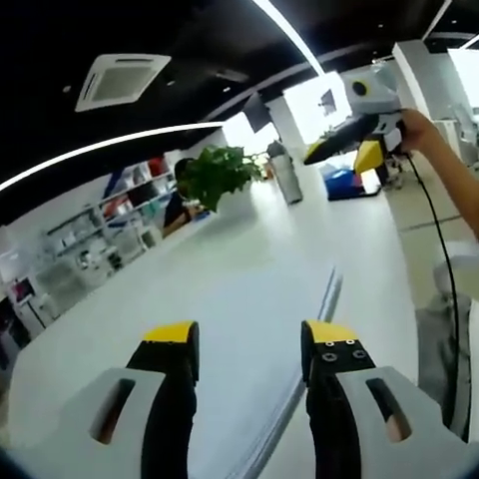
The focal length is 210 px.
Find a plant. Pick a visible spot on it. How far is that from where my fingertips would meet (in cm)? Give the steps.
Where the fingertips would meet: at (243, 315), depth: about 12.4 cm
Plant: at (221, 170), depth: about 74.8 cm
Ahead = object depth - fingertip depth = 74.8 - 12.4 = 62.4 cm
Right of the fingertips: about -9.4 cm
Down from the fingertips: about -28.6 cm
Distance = sqrt(ahead^2 + right^2 + down^2) = sqrt(62.4^2 + (-9.4)^2 + (-28.6)^2) = 69.3 cm
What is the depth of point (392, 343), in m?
0.147
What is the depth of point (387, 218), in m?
0.367
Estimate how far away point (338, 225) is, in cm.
44.1
